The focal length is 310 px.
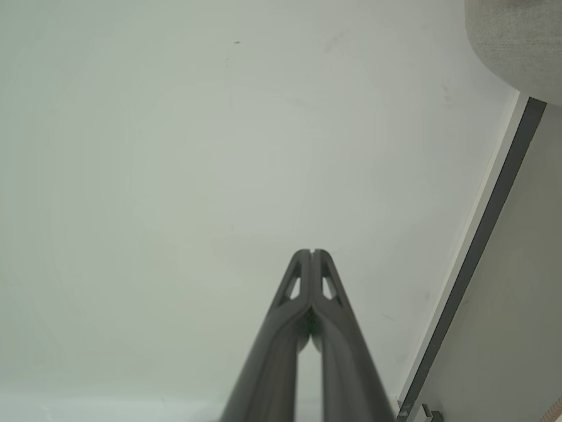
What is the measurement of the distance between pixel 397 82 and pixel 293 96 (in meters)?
0.19

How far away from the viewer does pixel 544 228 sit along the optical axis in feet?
1.75

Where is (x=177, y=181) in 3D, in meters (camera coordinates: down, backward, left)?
(-0.058, -0.653, 0.210)

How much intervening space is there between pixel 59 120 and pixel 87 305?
1.490 feet

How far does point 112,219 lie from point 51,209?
4.90 inches

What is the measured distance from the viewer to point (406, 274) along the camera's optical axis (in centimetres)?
73.5

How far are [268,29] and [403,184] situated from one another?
38.4 centimetres

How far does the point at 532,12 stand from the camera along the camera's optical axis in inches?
8.17

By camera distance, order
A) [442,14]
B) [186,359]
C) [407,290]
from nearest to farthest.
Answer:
1. [442,14]
2. [407,290]
3. [186,359]

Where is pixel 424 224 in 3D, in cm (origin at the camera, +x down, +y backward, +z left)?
(3.0, -67.6, -32.9)

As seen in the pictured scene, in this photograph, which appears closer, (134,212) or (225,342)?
(134,212)

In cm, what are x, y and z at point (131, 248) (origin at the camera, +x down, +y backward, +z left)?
(8.6, -72.3, 33.8)

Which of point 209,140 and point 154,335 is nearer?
point 209,140

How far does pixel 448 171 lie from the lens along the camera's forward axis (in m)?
0.62

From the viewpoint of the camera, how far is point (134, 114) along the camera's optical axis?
1.967 feet

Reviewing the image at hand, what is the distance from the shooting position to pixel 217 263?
73.6 centimetres

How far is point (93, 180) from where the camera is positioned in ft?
2.15

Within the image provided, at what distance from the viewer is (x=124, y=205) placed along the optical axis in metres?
0.68

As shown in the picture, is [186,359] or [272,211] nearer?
[272,211]

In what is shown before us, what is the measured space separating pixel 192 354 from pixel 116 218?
44.5cm

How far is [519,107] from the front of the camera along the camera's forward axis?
0.55 metres

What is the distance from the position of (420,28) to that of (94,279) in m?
0.87

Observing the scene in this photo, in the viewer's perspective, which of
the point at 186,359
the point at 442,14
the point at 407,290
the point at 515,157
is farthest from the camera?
the point at 186,359
